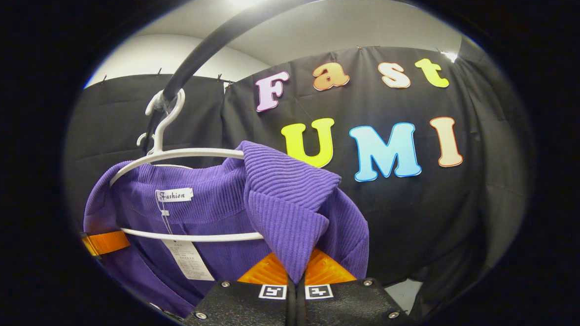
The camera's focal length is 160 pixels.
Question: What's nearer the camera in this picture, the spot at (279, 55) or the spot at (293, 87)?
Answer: The spot at (293, 87).

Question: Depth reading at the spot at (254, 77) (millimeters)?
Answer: 1142 millimeters.

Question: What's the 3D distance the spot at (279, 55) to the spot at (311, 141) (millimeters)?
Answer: 2517 millimeters.

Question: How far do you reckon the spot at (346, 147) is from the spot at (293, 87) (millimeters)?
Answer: 622 millimeters.

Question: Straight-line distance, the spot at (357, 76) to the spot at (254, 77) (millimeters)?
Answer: 828 millimeters.

